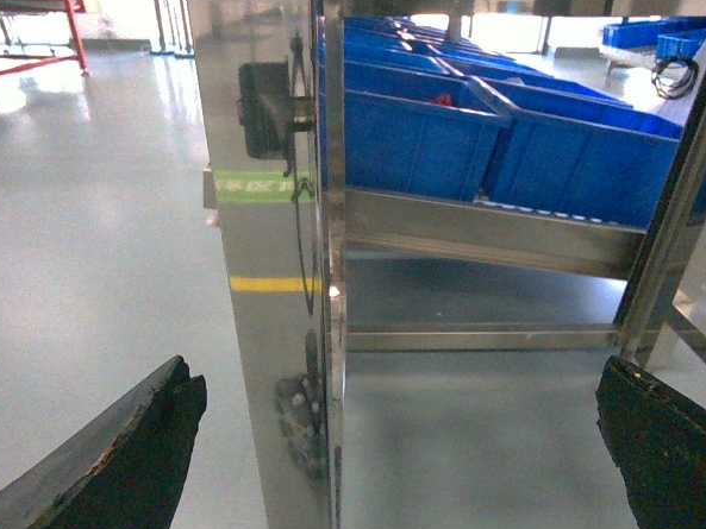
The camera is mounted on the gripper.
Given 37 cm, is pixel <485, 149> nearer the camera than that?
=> No
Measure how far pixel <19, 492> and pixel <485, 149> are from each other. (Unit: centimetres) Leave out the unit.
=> 84.2
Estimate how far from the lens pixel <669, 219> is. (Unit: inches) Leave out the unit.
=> 30.7
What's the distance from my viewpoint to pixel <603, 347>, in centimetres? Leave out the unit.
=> 99.1
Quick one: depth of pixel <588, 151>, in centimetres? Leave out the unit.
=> 84.1
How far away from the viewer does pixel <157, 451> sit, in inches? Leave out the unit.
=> 3.2
